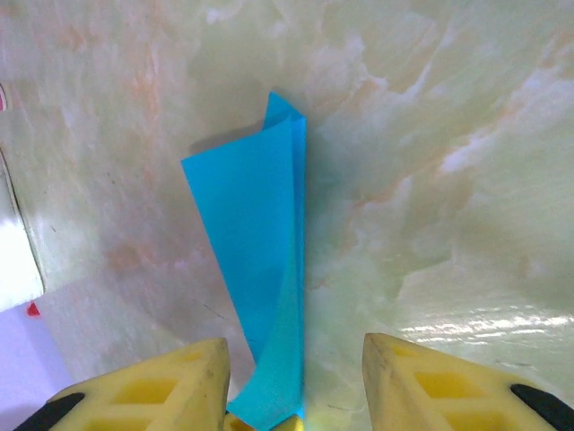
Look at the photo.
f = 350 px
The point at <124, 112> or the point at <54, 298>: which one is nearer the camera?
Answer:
the point at <124, 112>
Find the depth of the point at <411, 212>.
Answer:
11.3 centimeters
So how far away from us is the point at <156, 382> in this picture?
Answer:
7.2 centimeters
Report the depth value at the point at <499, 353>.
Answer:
10.9 centimeters
